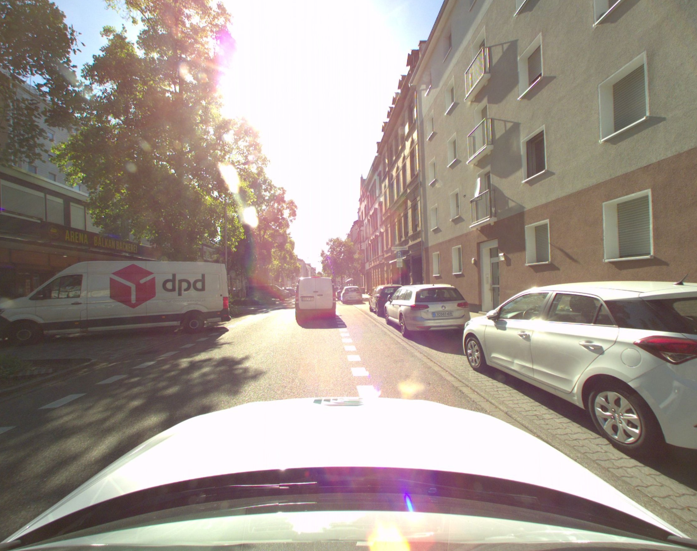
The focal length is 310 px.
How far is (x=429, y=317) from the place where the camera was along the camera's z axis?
26.7ft

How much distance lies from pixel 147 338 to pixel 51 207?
12.4m

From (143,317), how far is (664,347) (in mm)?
11857

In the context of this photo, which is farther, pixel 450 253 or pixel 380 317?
pixel 450 253

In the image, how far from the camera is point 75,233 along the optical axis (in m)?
14.5

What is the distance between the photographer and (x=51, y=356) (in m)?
6.97

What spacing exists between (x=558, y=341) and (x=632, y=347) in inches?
30.3

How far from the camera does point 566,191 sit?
29.0 ft

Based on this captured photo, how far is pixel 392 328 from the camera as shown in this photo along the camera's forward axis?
1047cm

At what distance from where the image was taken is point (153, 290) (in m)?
10.0

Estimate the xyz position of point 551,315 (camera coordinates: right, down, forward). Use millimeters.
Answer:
(2520, 502, 3930)

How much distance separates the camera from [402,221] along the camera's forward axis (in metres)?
27.0

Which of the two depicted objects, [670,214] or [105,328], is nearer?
[670,214]

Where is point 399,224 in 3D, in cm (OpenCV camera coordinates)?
(466, -459, 2855)

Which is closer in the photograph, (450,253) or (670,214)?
(670,214)

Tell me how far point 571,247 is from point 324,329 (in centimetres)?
755

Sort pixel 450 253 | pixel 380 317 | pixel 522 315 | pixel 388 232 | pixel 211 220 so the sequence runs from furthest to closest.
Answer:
pixel 388 232 → pixel 211 220 → pixel 450 253 → pixel 380 317 → pixel 522 315

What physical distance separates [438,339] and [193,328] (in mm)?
8123

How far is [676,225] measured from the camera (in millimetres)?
6210

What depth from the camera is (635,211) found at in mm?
7328

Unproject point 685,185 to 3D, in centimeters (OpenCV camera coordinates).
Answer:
(629, -166, 606)

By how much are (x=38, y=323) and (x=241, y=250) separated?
763 inches

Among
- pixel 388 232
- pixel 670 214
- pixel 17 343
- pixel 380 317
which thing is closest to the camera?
pixel 670 214
